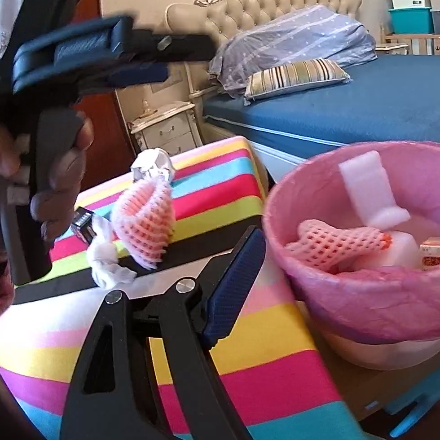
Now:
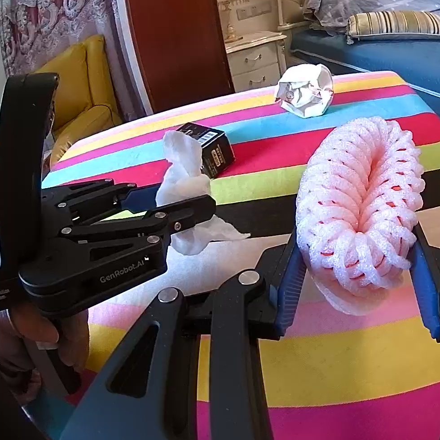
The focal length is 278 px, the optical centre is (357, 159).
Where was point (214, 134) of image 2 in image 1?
[88, 216]
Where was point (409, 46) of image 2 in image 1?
[299, 97]
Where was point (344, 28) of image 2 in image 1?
[244, 89]
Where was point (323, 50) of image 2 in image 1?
[226, 114]
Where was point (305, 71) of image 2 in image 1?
[147, 156]
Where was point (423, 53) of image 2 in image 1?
[310, 103]
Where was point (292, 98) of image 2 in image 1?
[145, 179]
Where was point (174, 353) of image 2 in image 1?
on the gripper
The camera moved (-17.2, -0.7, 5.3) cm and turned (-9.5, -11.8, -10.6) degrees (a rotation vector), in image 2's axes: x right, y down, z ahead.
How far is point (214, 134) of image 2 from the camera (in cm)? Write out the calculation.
Match in image 1: (88, 216)
Lens distortion: too large to triangulate
Depth by eye ≈ 26.4 cm
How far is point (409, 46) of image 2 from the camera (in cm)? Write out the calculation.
Match in image 1: (299, 97)
Lens distortion: too large to triangulate
Depth by eye ≈ 116.9 cm
